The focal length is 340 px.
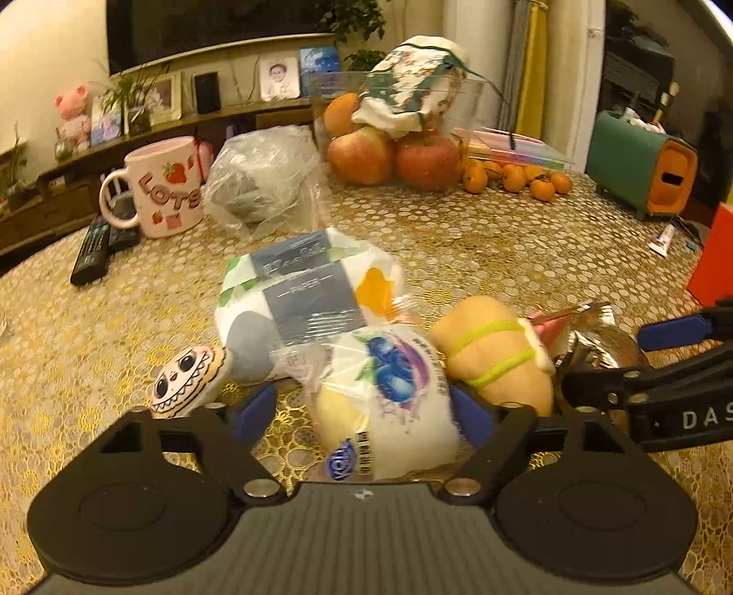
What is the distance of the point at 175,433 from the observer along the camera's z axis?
8.0 cm

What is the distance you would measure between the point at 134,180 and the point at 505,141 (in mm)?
513

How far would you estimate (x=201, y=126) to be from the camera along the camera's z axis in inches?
50.16

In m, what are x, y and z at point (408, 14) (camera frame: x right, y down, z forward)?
(0.222, -1.408, 1.208)

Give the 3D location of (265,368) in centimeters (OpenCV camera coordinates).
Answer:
(-5.0, 3.3, 17.0)

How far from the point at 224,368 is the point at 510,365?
0.419 ft

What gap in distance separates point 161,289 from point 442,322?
0.740 feet

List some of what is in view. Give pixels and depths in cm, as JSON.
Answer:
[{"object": "tissue pack", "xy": [307, 284], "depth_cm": 17.7}, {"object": "blueberry snack packet", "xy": [389, 403], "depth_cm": 12.2}, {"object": "pink mug", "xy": [167, 188], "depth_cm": 29.2}, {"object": "green-orange box", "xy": [641, 165], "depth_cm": 33.7}, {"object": "small grinning-face plush", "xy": [183, 380], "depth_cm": 14.0}, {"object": "remote", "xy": [91, 252], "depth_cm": 27.7}]

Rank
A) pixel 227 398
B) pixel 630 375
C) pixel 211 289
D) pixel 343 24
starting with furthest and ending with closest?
pixel 343 24
pixel 211 289
pixel 227 398
pixel 630 375

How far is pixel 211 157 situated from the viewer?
1.33 meters

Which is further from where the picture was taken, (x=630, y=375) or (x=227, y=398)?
(x=227, y=398)

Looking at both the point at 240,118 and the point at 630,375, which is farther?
the point at 240,118

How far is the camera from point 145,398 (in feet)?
0.55

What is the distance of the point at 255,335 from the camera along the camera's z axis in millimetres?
168

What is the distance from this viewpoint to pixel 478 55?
1.18 metres

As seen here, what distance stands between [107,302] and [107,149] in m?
1.42

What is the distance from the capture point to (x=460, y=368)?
146 millimetres

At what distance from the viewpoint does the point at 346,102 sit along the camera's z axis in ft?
1.18
